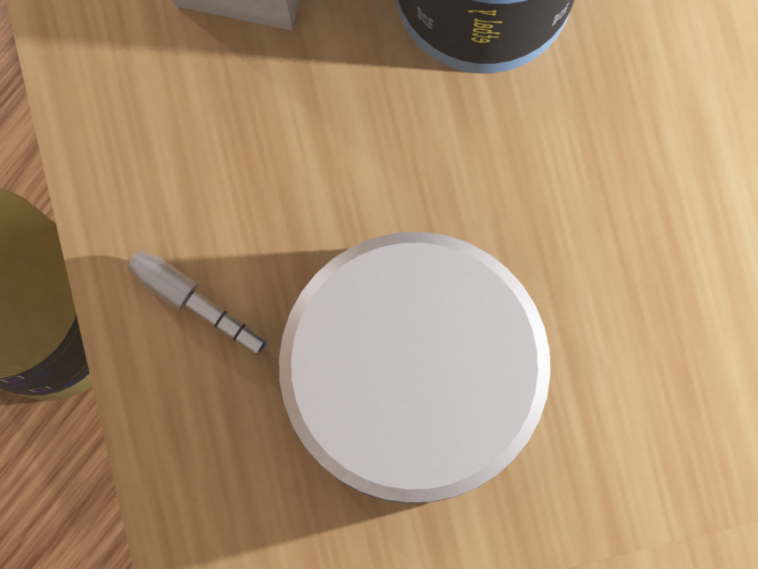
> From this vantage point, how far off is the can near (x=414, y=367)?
625mm.
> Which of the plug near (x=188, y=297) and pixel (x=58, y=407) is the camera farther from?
Pixel (x=58, y=407).
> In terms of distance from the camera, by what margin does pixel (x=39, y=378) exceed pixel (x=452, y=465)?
249mm.
